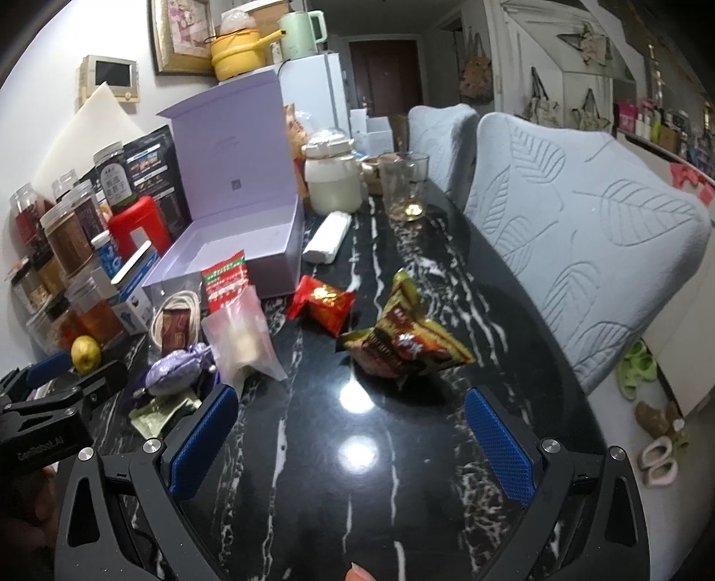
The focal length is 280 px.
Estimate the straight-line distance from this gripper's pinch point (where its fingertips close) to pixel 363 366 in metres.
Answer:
0.09

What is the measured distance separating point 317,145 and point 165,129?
32.9 cm

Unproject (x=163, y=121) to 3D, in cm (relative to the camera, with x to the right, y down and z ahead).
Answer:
(-61.7, -60.3, 59.5)

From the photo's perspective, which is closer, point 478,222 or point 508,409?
point 508,409

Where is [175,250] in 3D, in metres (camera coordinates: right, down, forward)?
(-0.301, -0.094, 0.396)

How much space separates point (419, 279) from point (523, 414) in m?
0.20

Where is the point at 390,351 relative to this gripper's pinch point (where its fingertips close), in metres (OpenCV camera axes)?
(0.026, -0.005, 0.059)

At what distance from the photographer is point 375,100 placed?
298.6 cm

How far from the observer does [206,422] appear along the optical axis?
8.1 cm

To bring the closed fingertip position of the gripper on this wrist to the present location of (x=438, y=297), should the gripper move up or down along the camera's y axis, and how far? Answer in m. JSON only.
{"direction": "up", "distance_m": 0.045}

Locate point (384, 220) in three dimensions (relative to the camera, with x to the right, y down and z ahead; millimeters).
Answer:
(58, -147, 462)

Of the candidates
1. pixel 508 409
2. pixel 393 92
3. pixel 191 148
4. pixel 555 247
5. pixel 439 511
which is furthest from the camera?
pixel 393 92

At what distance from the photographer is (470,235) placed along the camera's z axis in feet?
1.31

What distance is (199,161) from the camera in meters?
0.41

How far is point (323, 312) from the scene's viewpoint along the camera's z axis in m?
0.27

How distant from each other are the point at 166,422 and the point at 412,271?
0.32 meters

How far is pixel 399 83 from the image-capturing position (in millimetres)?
2794

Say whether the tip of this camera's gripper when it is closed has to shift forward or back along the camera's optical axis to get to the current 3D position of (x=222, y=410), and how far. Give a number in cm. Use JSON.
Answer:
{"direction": "back", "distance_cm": 3.5}

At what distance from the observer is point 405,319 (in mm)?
185

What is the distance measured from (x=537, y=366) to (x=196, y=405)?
31.4 cm

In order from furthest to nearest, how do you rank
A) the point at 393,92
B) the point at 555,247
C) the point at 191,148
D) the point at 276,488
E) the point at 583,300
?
1. the point at 393,92
2. the point at 191,148
3. the point at 555,247
4. the point at 583,300
5. the point at 276,488

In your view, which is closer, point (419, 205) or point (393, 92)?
point (419, 205)

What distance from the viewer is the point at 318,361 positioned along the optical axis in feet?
0.82

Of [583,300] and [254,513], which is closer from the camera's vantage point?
[254,513]

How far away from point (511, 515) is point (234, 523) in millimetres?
195

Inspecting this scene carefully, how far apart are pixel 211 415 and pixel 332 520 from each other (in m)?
0.13

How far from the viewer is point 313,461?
17.9 cm
